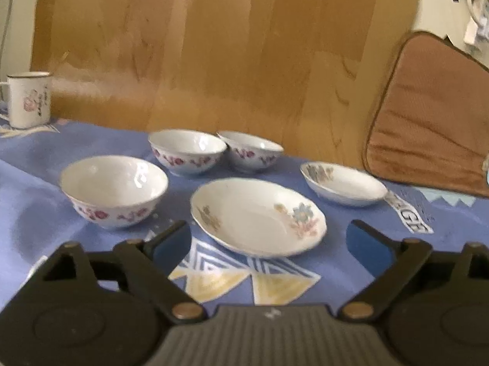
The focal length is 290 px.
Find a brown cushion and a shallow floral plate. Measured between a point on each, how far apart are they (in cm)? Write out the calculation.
Brown cushion: pixel (436, 120), depth ≈ 53.3 cm
Shallow floral plate: pixel (260, 217), depth ≈ 26.8 cm
Gap in the image plane ≈ 38.0 cm
Depth gap = 53.3 - 26.8 = 26.5 cm
Total distance = sqrt(gap in the image plane^2 + depth gap^2) = sqrt(38.0^2 + 26.5^2) = 46.3 cm
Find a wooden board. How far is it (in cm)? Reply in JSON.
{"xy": [227, 19], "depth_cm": 46.0}
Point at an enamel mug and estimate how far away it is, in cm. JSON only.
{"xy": [29, 98], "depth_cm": 32.8}
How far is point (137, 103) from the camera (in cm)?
48.3
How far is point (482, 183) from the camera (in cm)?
57.0
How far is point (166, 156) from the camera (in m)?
0.297
